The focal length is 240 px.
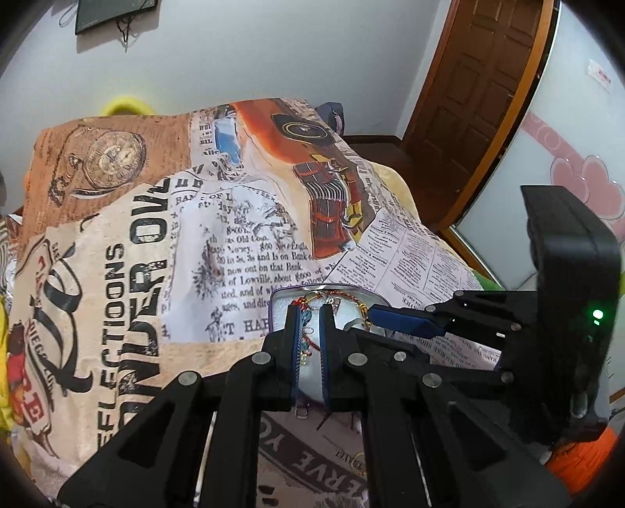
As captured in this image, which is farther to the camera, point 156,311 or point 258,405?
point 156,311

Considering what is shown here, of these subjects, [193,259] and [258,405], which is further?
[193,259]

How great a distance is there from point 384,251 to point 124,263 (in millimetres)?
272

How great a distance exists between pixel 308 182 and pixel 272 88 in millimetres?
1148

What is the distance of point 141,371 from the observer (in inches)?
4.80

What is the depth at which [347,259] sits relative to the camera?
0.250 metres

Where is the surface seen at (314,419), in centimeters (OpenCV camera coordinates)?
(0.1, 12.4, 14.7)

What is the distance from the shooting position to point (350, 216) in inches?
12.37

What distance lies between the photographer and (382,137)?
1.876m

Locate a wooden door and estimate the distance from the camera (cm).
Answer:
[468,97], 118.1 cm

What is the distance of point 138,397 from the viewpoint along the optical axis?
0.106 metres

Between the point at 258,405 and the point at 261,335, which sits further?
the point at 261,335

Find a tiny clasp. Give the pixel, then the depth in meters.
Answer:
[301, 413], 0.149 meters

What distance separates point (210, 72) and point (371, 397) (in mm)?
1323

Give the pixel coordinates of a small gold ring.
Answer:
(354, 463)

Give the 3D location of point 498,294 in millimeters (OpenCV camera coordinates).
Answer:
(131, 30, 131)

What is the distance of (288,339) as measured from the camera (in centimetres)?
9.4

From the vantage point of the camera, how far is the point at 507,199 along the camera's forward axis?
818mm

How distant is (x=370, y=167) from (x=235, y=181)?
263mm

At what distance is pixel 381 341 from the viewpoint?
0.432ft
